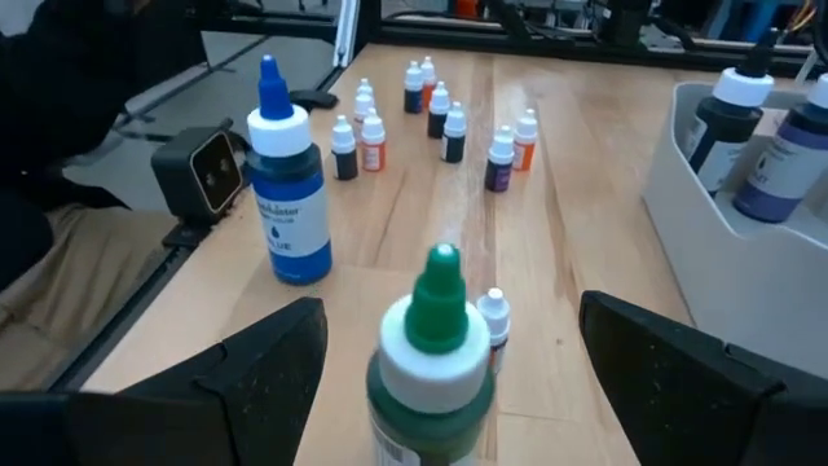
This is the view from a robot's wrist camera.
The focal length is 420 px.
Measured left/right from the fingertips, the bottle @ [282, 157] sits 7.2 centimeters to the left.
Viewed through the wrist-mounted camera, the bottle @ [282, 157] is displaced vertically from the gripper's boresight by 2.1 centimeters up.
